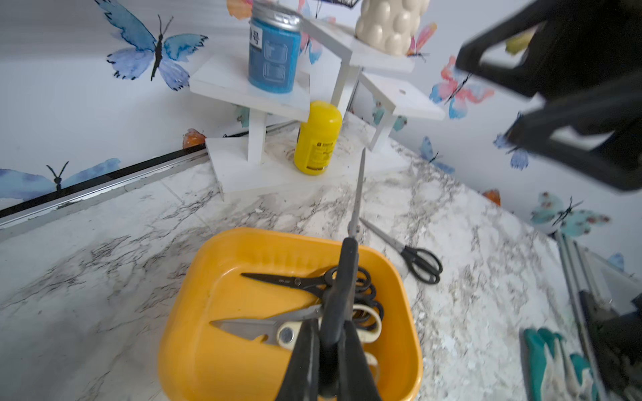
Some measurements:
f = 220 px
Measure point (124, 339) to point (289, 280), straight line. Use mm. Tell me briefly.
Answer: 173 mm
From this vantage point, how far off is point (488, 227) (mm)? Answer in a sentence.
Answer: It's roughly 557 mm from the lens.
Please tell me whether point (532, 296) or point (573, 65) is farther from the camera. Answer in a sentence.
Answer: Point (532, 296) is further.
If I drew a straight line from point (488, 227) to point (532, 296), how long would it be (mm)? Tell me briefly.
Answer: roughly 164 mm
